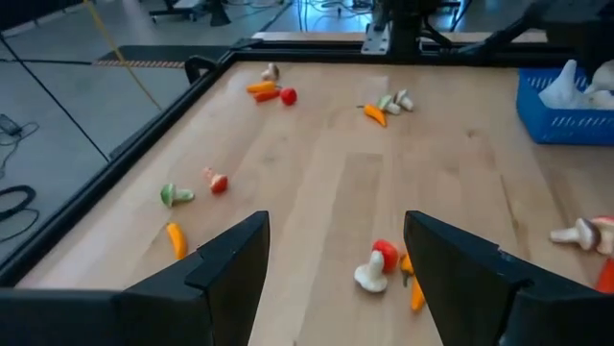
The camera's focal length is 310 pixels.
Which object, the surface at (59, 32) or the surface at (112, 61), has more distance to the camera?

the surface at (59, 32)

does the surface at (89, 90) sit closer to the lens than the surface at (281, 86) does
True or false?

false

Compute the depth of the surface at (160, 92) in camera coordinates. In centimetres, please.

250 centimeters

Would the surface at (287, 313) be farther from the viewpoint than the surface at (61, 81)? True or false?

false

